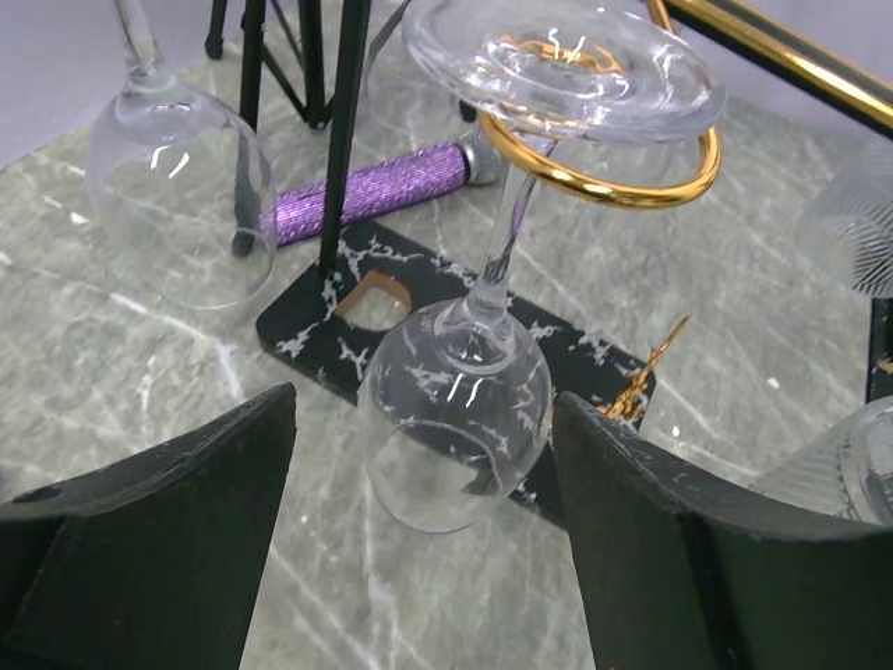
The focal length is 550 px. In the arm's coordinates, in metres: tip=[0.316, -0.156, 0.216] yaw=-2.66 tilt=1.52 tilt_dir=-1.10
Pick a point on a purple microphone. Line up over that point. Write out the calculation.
Purple microphone: at (385, 187)
Where the gripper would land: (397, 578)
Offset right in the picture ≈ -0.030 m
Offset up in the picture ≈ 0.294 m
Picture right, in the arm's axes = (cos(yaw), sin(yaw)) = (cos(-2.66), sin(-2.66)) = (-0.886, -0.463)
Picture up, in the arm's axes = (-sin(yaw), cos(yaw)) = (0.463, -0.886)
Move = offset right × picture right + offset up × picture up = -0.030 × (-0.886, -0.463) + 0.294 × (0.463, -0.886) = (0.163, -0.247) m
Goal = tip + move = (0.316, -0.156) + (0.163, -0.247) = (0.479, -0.403) m
Distance to move = √(0.163² + (-0.247)²) = 0.296 m
Lined up to begin with (within 0.02 m)? 0.296 ≥ 0.02, so no
